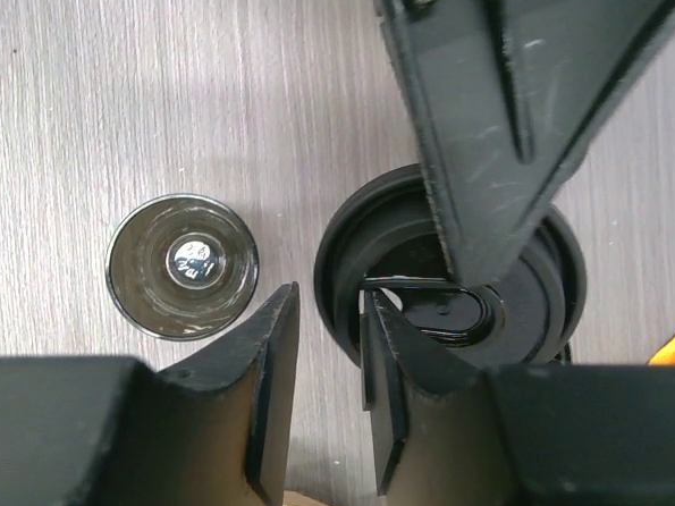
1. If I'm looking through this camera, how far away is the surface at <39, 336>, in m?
Approx. 0.332 m.
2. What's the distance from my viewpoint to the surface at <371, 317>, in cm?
Approx. 11.8 cm.
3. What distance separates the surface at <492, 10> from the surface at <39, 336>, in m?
Approx. 0.369 m.
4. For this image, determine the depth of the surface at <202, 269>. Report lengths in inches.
Approx. 10.2 in.
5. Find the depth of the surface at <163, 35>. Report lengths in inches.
Approx. 13.7 in.
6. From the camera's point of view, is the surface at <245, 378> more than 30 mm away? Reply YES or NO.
YES.
